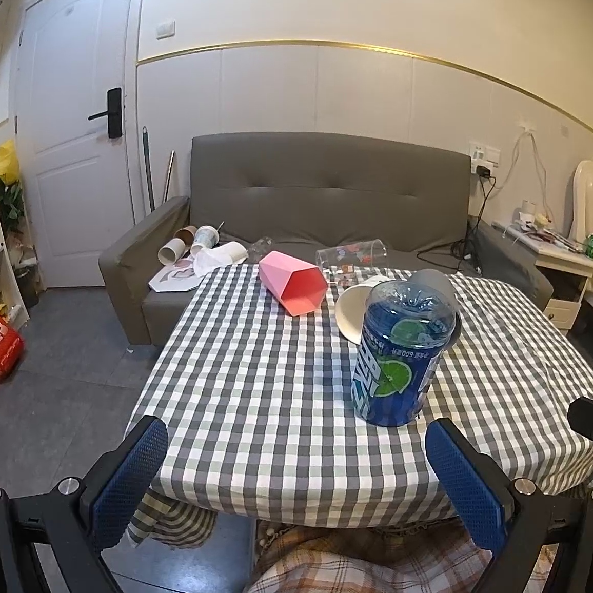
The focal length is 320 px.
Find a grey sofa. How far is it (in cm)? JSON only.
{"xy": [328, 194], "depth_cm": 112.9}
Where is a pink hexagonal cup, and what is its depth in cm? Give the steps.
Location: (295, 282)
Opposite edges: (275, 297), (312, 264)
Span in the image = √((312 − 275)² + (297 − 264)²) = 50 px
Actual span ≈ 6.0 cm
Distance from the camera = focal length × actual span ÷ span in the image = 320 × 6.0 ÷ 50 = 38.4 cm
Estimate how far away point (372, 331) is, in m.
0.221
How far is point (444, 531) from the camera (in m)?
0.320
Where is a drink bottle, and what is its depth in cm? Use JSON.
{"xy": [397, 353], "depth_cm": 21.2}
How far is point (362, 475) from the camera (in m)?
0.215
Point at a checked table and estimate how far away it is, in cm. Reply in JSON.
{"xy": [267, 389], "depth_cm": 29.0}
